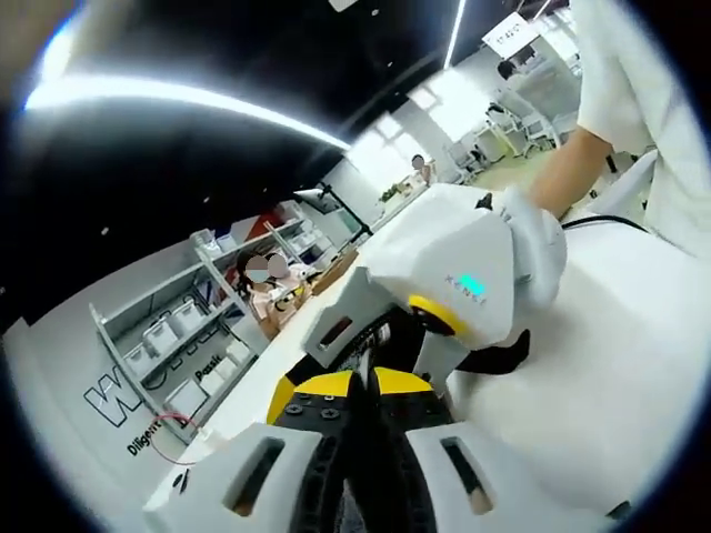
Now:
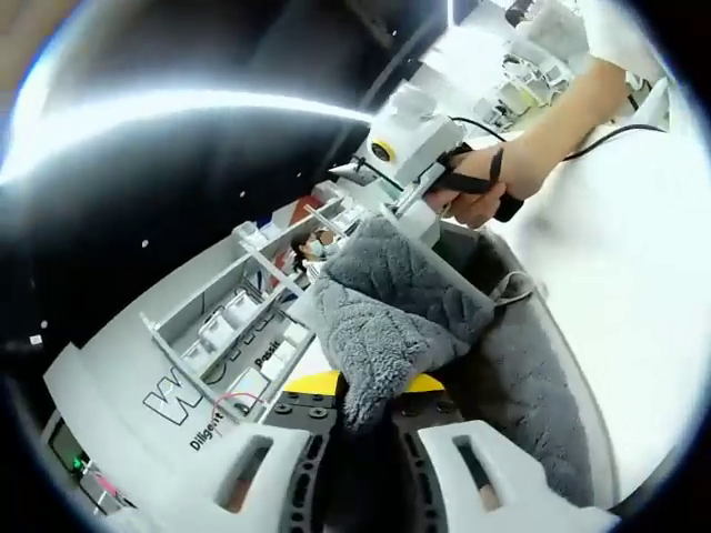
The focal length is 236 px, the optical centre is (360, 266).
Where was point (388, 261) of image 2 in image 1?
moved
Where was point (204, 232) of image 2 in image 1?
[163, 231]
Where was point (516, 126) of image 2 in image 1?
[487, 173]
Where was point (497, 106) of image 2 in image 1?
[472, 150]
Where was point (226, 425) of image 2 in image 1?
[162, 435]
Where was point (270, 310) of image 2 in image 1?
[215, 323]
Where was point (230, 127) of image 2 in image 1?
[209, 128]
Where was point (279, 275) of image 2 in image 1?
[228, 290]
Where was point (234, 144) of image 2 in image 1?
[209, 148]
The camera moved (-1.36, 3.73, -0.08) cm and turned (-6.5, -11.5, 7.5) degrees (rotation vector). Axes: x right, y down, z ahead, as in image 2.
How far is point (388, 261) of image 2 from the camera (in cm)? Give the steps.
In image 1: it moved, so can't triangulate
Depth ≈ 15.1 cm
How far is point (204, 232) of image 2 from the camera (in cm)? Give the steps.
In image 1: (163, 231)
Lens distortion: too large to triangulate
Depth ≈ 269.9 cm
